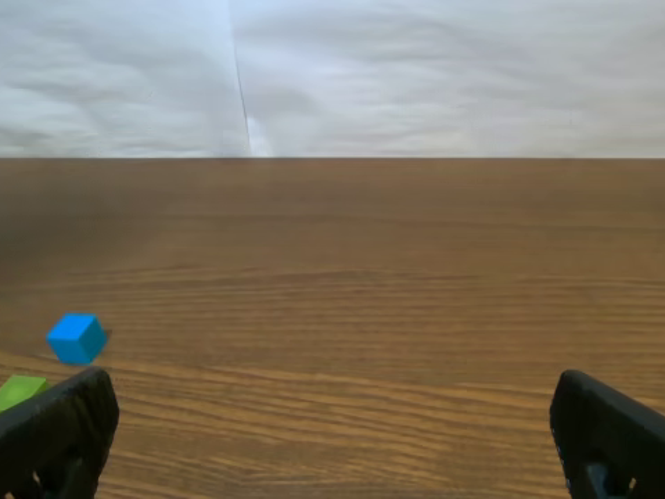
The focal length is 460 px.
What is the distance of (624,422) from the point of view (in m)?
0.074

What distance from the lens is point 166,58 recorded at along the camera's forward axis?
0.598 meters

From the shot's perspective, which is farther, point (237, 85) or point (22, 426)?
point (237, 85)

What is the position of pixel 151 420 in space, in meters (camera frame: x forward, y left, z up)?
(0.297, 0.119, -0.113)

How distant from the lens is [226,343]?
35.3cm

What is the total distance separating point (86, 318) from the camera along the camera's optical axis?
34.6 centimetres

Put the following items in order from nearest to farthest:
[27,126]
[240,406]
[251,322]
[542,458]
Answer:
[542,458] → [240,406] → [251,322] → [27,126]

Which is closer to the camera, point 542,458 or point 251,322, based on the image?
point 542,458

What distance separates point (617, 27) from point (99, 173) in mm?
681

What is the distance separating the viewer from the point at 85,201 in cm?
57.8

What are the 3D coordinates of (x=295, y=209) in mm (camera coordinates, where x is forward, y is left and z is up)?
(523, 42, 45)

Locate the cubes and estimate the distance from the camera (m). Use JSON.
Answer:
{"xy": [76, 340], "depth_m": 0.330}

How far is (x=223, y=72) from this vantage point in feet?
1.958

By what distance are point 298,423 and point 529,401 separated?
15.0 centimetres

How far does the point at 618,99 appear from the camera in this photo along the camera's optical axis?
0.545m

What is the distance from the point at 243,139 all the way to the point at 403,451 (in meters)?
0.498

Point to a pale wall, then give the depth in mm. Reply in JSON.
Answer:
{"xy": [445, 69], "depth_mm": 554}

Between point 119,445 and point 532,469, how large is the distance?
0.814ft

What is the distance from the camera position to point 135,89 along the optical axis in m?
0.628
